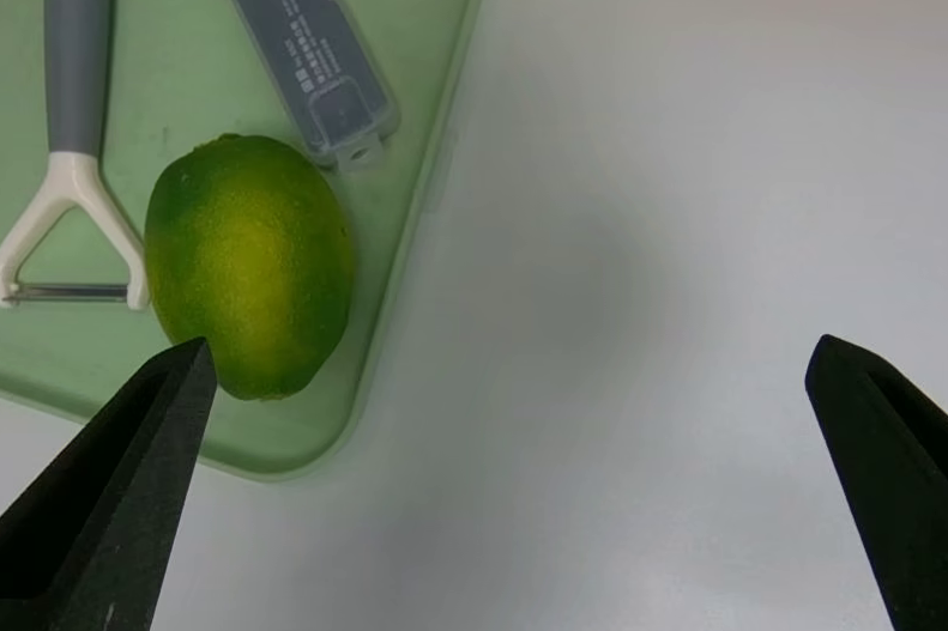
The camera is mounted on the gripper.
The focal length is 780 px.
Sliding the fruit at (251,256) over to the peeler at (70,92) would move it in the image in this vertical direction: up.
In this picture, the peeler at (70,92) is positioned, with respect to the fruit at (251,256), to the left.
